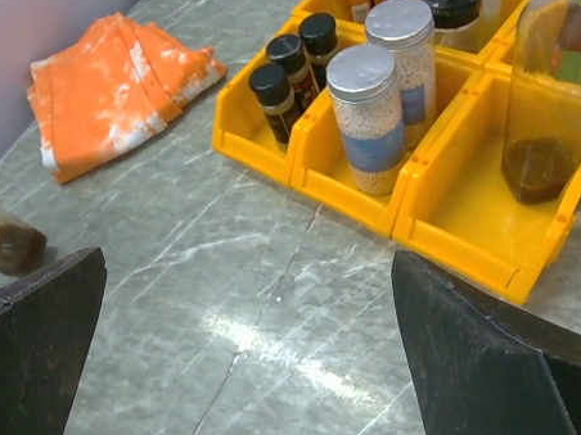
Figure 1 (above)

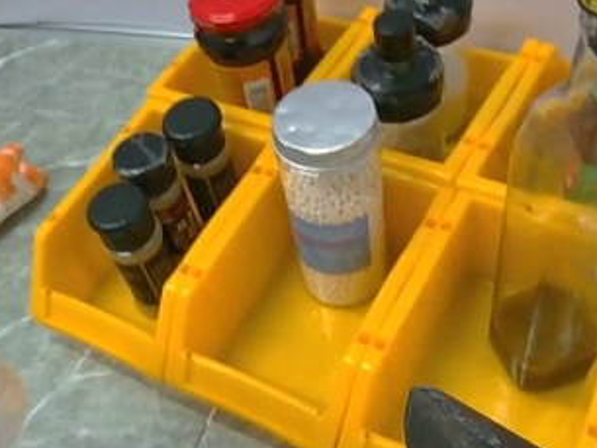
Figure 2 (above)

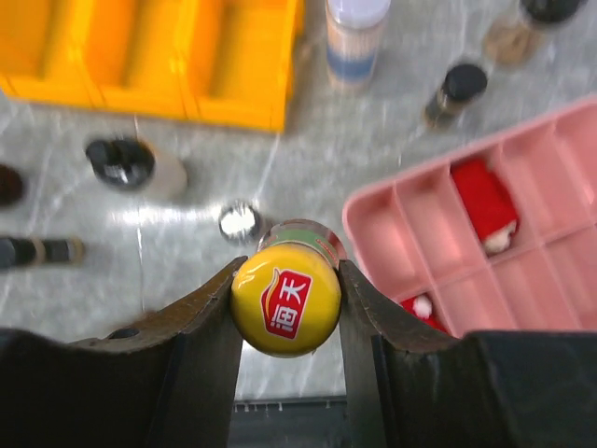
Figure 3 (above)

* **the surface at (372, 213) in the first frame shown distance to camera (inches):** 18.6
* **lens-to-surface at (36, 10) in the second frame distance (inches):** 31.7
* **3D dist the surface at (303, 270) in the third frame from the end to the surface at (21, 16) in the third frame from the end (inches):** 24.2
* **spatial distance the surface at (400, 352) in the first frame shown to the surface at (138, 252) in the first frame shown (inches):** 12.1
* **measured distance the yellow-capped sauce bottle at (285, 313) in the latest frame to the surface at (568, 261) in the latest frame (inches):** 15.7
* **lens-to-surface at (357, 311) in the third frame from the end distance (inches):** 18.5
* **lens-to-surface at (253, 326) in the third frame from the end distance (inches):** 19.2
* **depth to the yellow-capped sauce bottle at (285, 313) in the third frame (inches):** 4.4
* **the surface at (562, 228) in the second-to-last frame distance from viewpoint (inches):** 14.6
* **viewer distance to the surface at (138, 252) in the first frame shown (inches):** 22.6
